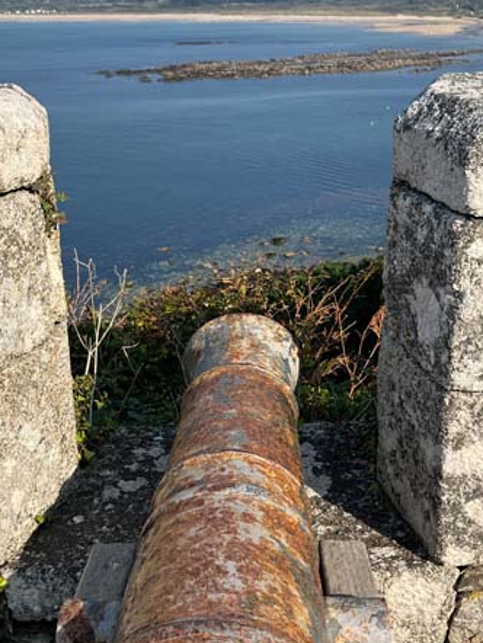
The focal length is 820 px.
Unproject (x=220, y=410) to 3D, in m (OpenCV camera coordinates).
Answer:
(-0.07, 0.28, 2.60)

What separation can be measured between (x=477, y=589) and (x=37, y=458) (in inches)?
65.5

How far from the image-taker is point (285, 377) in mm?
3139

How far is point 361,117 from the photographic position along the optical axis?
100ft

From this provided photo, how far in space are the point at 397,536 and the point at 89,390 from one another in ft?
6.43

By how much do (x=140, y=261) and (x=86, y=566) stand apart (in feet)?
41.1

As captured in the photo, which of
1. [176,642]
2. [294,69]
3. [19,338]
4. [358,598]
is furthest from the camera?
[294,69]

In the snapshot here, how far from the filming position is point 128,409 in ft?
14.7

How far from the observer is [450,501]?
2.83 m

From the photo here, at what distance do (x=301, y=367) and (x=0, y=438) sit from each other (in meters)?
2.93

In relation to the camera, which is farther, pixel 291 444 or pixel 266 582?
pixel 291 444

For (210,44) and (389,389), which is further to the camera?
(210,44)

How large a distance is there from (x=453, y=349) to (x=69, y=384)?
1549mm

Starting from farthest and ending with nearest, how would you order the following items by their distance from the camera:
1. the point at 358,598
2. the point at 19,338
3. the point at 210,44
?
the point at 210,44 → the point at 19,338 → the point at 358,598

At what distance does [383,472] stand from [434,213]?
118cm

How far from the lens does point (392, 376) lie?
3.16 metres

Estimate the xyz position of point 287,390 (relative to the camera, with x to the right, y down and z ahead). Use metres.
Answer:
(0.17, 0.25, 3.00)

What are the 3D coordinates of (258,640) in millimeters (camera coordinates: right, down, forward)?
(33, 638, 1647)

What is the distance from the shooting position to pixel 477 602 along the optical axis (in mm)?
2865

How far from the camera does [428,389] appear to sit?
2.84 meters

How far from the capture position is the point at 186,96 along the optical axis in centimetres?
3761

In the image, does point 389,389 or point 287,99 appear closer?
point 389,389

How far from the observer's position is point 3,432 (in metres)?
2.84
